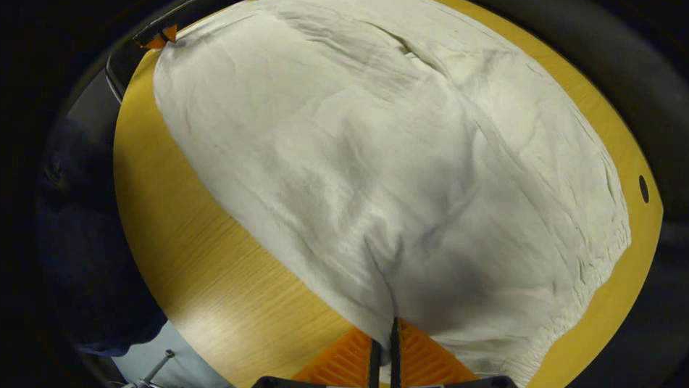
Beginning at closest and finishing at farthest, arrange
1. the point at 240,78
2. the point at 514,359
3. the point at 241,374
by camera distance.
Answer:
the point at 514,359, the point at 241,374, the point at 240,78

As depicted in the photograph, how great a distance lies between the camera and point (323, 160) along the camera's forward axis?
15.4 cm

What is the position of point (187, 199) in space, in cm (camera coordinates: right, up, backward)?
(-12.6, 0.1, -15.6)

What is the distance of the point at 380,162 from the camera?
5.98 inches

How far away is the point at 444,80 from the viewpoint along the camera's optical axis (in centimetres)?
16.4

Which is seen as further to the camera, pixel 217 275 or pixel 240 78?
pixel 240 78

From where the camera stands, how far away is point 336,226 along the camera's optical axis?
0.466 feet

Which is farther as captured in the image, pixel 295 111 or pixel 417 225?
pixel 295 111

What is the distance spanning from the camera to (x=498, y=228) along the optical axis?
135 mm

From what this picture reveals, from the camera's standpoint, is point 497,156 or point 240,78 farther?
point 240,78

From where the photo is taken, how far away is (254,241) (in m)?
0.146

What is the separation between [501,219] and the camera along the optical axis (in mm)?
137

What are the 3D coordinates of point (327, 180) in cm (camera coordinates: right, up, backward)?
(-1.1, 1.0, -15.1)

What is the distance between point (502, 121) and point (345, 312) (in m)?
0.207

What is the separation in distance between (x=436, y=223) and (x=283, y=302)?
0.119 meters

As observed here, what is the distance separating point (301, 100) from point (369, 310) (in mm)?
174

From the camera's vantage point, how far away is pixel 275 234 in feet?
0.469

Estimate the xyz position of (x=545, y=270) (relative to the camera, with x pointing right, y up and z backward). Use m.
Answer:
(0.153, -0.062, -0.121)

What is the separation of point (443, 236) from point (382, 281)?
51 millimetres

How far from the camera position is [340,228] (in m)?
0.141

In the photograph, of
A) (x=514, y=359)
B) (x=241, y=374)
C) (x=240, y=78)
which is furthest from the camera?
(x=240, y=78)

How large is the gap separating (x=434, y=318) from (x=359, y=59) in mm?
234

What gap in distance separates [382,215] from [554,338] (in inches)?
8.33
